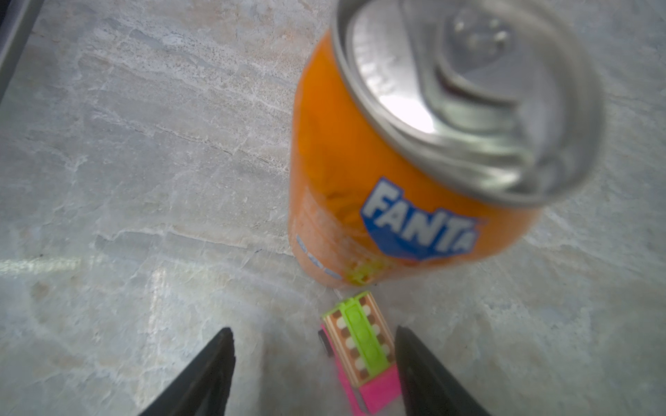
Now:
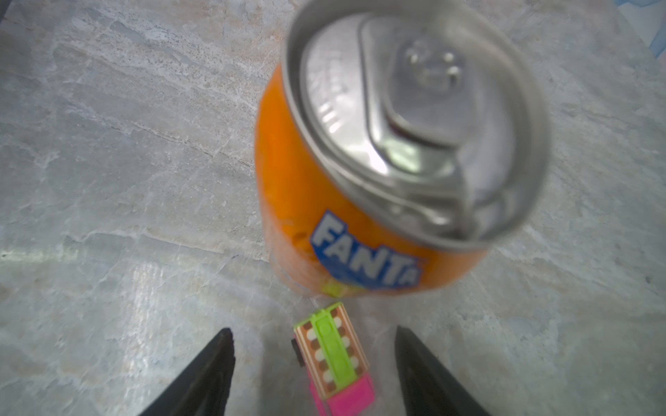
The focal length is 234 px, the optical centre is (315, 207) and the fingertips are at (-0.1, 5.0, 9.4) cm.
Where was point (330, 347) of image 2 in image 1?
[360, 335]
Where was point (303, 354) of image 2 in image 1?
[333, 343]
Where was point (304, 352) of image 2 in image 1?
[335, 340]
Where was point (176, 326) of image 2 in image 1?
[205, 319]
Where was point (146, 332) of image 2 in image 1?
[177, 326]
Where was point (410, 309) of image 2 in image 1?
[435, 299]
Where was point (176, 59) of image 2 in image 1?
[193, 62]
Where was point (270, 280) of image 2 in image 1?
[293, 273]
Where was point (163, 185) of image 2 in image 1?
[186, 184]
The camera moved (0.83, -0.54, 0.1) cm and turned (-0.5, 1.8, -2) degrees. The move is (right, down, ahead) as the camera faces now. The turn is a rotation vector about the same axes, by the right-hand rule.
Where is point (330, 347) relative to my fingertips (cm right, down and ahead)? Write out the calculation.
In image 1: (360, 335)
Lens distortion: small
Corrected for the turn = (360, 335) rotated by (0.5, -1.8, 2) degrees = (348, 333)
Shift in x = 348 − 330 = 18 px
Pixels from centre = 348 − 315 = 33 px
Depth = (focal length × move right − pixels from centre × move ahead) / shift = (234 × 0.83 − 33 × 0.1) / 18 = (194.22 − 3.3) / 18 = 190.92 / 18 = 10.6 cm
Right of the camera ≈ 0.7 cm
Down from the camera ≈ 6.0 cm
From the fingertips = (right, down, depth) − fingertips = (0.7, 6.0, 10.6) − (-0.1, 5.0, 9.4) = (0.8, 1.0, 1.2) cm
Is that point where the fingertips would close? maybe
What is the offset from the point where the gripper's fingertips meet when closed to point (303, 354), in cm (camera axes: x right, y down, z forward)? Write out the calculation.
In image 1: (333, 343)
Lens distortion: small
Corrected for the turn = (333, 343) rotated by (0.5, -1.8, 2) degrees = (321, 340)
Shift in x = 321 − 303 = 18 px
Pixels from centre = 321 − 315 = 6 px
Depth = (focal length × move right − pixels from centre × move ahead) / shift = (234 × 0.83 − 6 × 0.1) / 18 = (194.22 − 0.6) / 18 = 193.62 / 18 = 10.8 cm
Right of the camera ≈ -0.5 cm
Down from the camera ≈ 6.4 cm
From the fingertips = (right, down, depth) − fingertips = (-0.5, 6.4, 10.8) − (-0.1, 5.0, 9.4) = (-0.4, 1.4, 1.4) cm
Is that point where the fingertips would close? maybe
